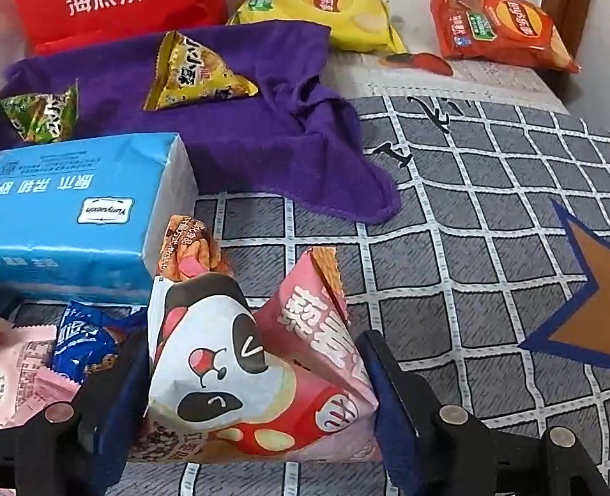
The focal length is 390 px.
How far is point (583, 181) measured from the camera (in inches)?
10.51

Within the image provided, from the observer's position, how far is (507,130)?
29.6 centimetres

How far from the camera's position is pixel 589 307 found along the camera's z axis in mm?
193

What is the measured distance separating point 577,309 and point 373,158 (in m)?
0.171

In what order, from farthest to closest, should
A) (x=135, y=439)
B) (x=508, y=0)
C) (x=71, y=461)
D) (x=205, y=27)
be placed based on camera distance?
(x=508, y=0) > (x=205, y=27) > (x=135, y=439) > (x=71, y=461)

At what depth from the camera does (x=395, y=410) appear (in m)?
0.083

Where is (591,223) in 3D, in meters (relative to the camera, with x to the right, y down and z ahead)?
(0.218, -0.016, 0.239)

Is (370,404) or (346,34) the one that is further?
(346,34)

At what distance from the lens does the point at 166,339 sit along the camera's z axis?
90 mm

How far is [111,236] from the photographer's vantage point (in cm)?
16.0

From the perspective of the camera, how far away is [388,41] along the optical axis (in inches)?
14.30

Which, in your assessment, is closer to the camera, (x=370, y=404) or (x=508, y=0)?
(x=370, y=404)

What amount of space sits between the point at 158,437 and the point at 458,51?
0.453 meters

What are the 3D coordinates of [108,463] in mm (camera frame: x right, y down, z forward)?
(-39, 46, 66)

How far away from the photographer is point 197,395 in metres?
0.085

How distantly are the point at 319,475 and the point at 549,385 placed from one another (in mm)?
123

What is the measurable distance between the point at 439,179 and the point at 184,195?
0.166m

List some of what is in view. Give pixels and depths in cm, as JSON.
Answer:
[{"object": "purple cloth", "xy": [224, 121], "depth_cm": 29.2}, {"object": "green triangular snack", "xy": [42, 114], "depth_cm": 25.4}, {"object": "pink panda snack pack", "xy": [250, 364], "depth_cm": 8.8}, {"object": "blue tissue pack", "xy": [71, 217], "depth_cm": 16.4}, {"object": "yellow triangular snack", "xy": [195, 73], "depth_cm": 28.7}]
